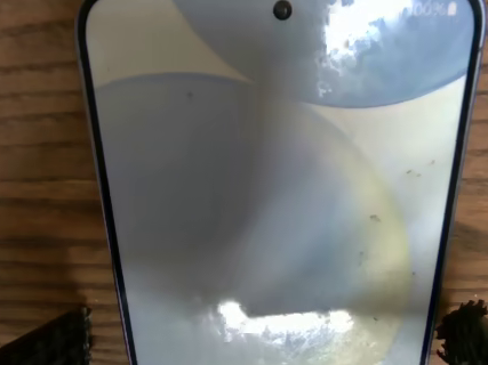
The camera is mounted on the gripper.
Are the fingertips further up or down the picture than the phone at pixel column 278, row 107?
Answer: down
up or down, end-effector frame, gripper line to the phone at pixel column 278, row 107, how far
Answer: 5.6 cm up
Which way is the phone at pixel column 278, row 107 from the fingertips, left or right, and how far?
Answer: 0.5 cm right
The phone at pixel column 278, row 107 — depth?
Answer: 7.4 cm
